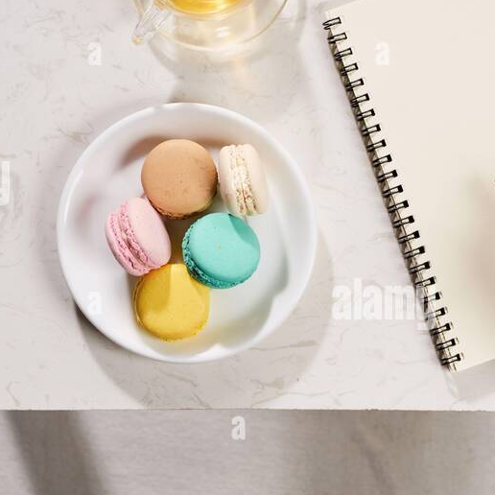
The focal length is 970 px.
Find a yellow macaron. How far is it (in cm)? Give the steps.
Position in the image: (171, 303)
Edges: (137, 283), (205, 322)
Size in pixels = √((205 - 137)² + (322 - 283)²) = 78 px
Real size ≈ 4.3 cm
Distance = focal length · real size / size in pixels = 970 · 4.3 / 78 = 53.5 cm
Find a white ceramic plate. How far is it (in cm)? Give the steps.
Position in the image: (123, 183)
Edges: (66, 183), (305, 285)
Size in pixels = √((305 - 66)² + (285 - 183)²) = 260 px
Real size ≈ 14.4 cm
Distance = focal length · real size / size in pixels = 970 · 14.4 / 260 = 53.7 cm
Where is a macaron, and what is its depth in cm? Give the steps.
Position in the image: (179, 178)
Edges: (171, 139), (187, 216)
Size in pixels = √((187 - 171)² + (216 - 139)²) = 79 px
Real size ≈ 4.2 cm
Distance = focal length · real size / size in pixels = 970 · 4.2 / 79 = 51.6 cm
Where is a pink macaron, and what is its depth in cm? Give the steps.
Position in the image: (138, 237)
Edges: (126, 201), (150, 271)
Size in pixels = √((150 - 126)² + (271 - 201)²) = 74 px
Real size ≈ 3.9 cm
Distance = focal length · real size / size in pixels = 970 · 3.9 / 74 = 51.1 cm
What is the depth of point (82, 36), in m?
0.555
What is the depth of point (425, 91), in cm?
56.0
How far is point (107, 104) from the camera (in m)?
0.556
